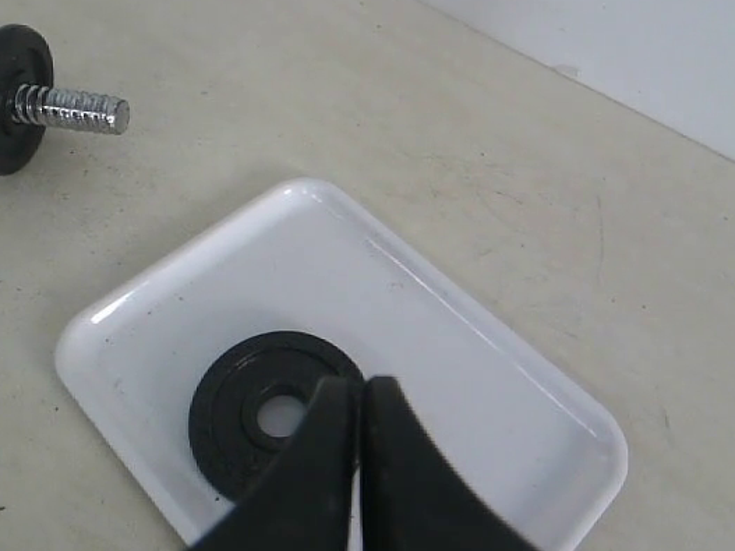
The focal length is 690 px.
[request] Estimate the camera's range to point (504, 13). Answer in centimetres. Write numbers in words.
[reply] Fifty-four centimetres.
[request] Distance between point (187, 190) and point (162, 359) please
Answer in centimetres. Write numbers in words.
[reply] Thirteen centimetres.
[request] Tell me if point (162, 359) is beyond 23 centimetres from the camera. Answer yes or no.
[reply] Yes.
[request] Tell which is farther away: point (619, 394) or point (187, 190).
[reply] Point (187, 190).
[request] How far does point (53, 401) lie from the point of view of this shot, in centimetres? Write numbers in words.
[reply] Thirty-seven centimetres.
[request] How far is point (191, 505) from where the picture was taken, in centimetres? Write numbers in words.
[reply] Thirty-four centimetres.
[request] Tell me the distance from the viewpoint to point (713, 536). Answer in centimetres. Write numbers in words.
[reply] Thirty-five centimetres.
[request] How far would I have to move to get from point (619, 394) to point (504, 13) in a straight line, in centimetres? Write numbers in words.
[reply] Thirty-two centimetres.
